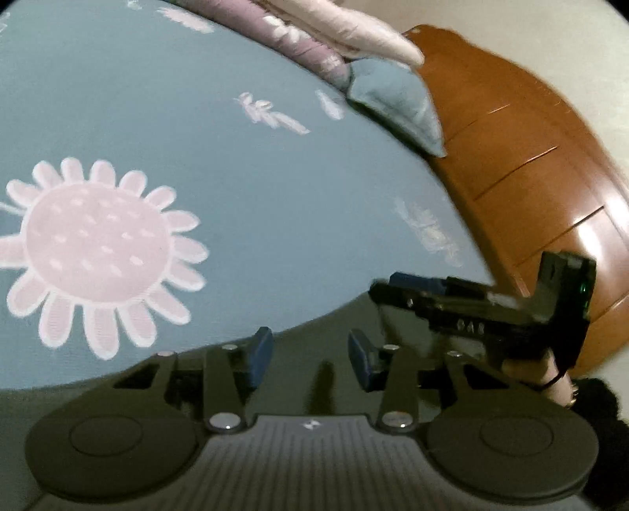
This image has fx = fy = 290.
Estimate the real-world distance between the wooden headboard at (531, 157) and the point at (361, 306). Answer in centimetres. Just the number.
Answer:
89.3
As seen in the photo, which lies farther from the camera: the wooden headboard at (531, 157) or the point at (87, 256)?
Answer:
wooden headboard at (531, 157)
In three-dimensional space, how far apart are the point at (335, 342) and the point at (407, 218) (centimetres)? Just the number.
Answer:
34.9
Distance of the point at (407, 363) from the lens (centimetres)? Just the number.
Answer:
9.4
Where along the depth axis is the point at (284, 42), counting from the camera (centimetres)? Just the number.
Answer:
63.8
